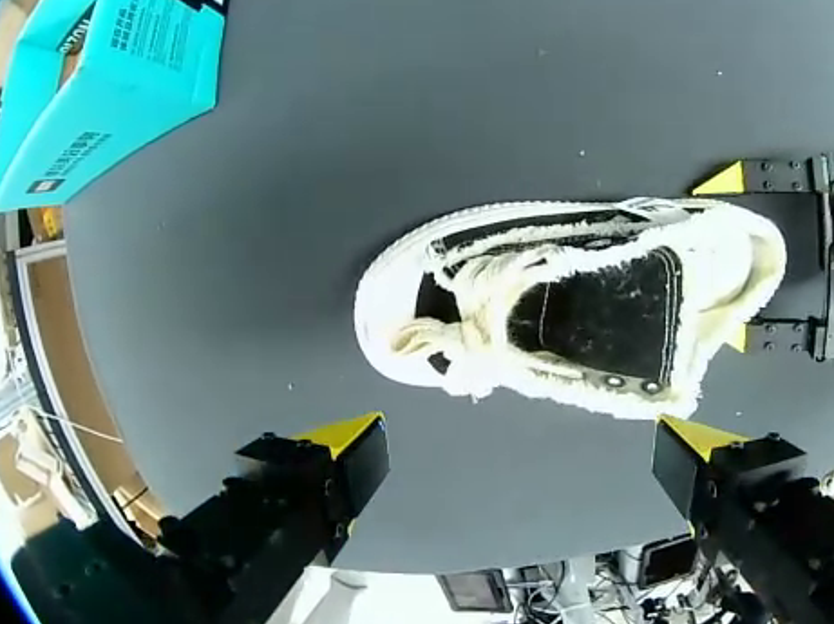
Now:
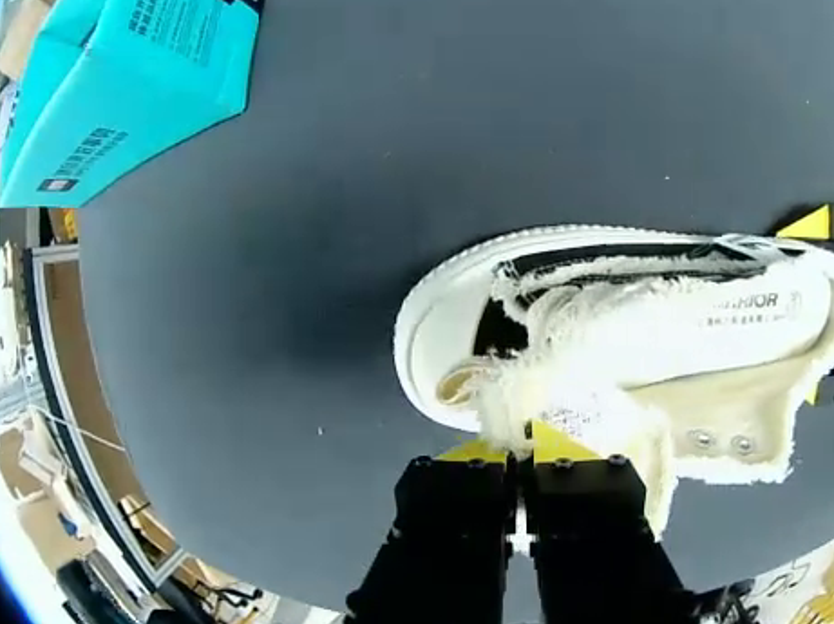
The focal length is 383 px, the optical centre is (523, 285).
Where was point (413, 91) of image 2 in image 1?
[361, 89]
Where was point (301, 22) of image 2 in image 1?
[262, 26]
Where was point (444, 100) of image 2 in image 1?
[388, 96]
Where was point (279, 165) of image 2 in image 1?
[246, 159]
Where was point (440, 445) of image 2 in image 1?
[395, 404]
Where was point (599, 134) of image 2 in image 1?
[526, 121]
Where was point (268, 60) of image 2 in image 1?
[234, 63]
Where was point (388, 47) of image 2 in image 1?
[339, 49]
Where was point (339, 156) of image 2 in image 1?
[298, 150]
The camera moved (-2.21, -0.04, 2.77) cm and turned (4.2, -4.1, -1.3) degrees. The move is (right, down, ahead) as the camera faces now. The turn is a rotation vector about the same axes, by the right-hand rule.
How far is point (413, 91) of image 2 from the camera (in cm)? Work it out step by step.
In image 1: (361, 89)
Lens distortion: too large to triangulate
Depth by eye ~ 19.4 cm
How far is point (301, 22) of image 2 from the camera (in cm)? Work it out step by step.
In image 1: (262, 26)
Lens distortion: too large to triangulate
Depth by eye ~ 18.8 cm
